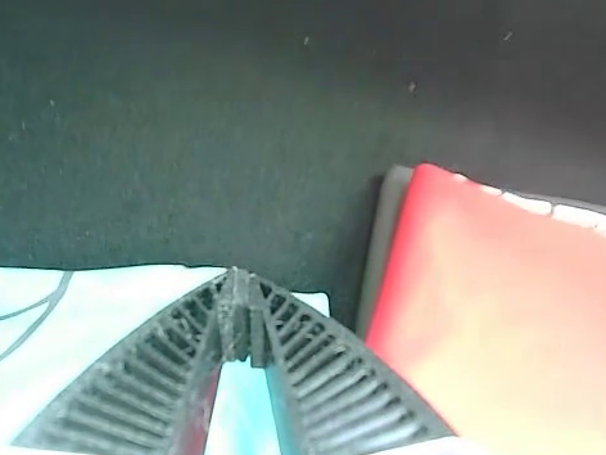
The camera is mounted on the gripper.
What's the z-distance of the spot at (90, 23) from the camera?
about 0.271 m
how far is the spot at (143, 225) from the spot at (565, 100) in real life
about 0.222 m
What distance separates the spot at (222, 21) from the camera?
about 0.281 m
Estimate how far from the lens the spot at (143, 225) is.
about 0.262 m
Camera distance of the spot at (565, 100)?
about 0.302 m
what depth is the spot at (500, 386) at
about 0.214 m
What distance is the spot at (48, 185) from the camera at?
about 0.258 m
